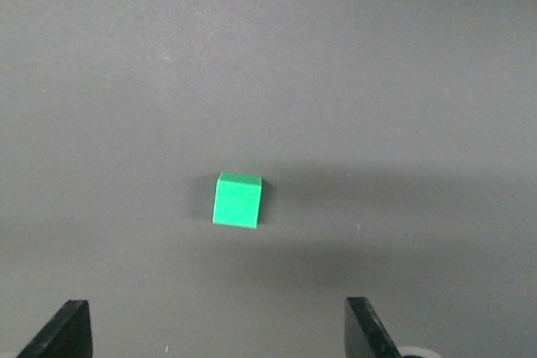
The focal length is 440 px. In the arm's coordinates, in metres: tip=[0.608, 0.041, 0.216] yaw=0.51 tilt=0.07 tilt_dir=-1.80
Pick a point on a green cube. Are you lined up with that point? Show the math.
Green cube: pixel (238, 199)
Spot straight below the gripper: (244, 209)
Offset right in the image ≈ -0.005 m
Offset up in the image ≈ 0.008 m
Image right, in the arm's axes = (cos(yaw), sin(yaw)) = (cos(0.51), sin(0.51)) = (0.873, 0.488)
Image up, in the arm's axes = (-sin(yaw), cos(yaw)) = (-0.488, 0.873)
Move = offset right · image right + offset up · image up = -0.005 · (0.873, 0.488) + 0.008 · (-0.488, 0.873) = (-0.008, 0.005) m
Goal = tip + move = (0.608, 0.041) + (-0.008, 0.005) = (0.600, 0.046) m
Distance to move = √((-0.008)² + 0.005²) = 0.009 m
Lined up (within 0.02 m)? 0.009 < 0.02, so yes
